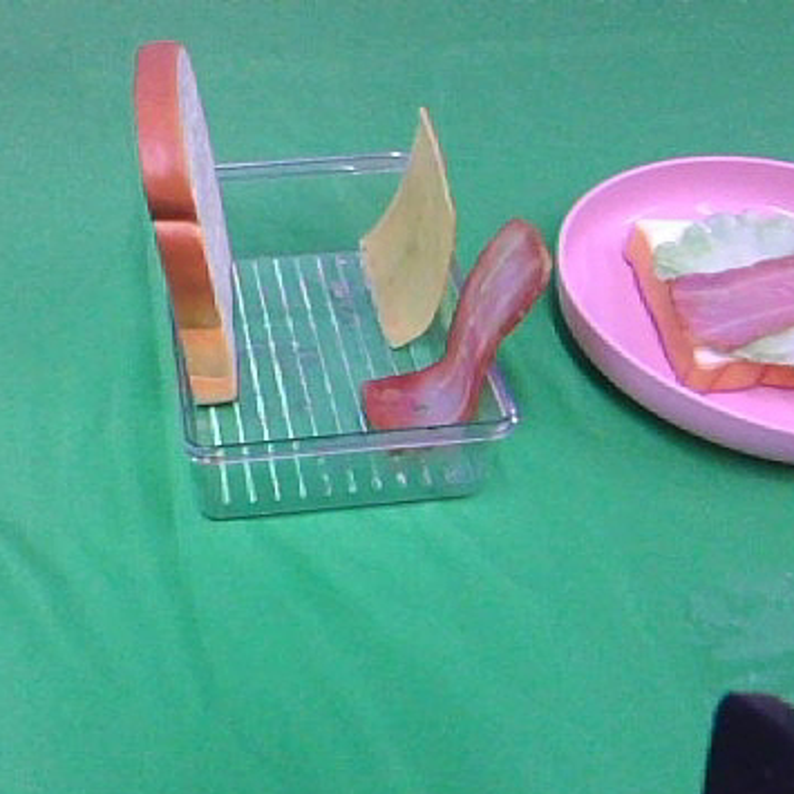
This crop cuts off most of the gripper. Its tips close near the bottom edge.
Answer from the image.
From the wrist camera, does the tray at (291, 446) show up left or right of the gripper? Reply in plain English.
I'd say right.
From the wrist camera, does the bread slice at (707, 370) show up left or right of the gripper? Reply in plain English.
I'd say right.
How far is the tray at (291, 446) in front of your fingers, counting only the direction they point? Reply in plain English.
The tray at (291, 446) is 0.311 m ahead.
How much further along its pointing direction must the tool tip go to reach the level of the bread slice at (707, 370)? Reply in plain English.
Still 0.377 m.
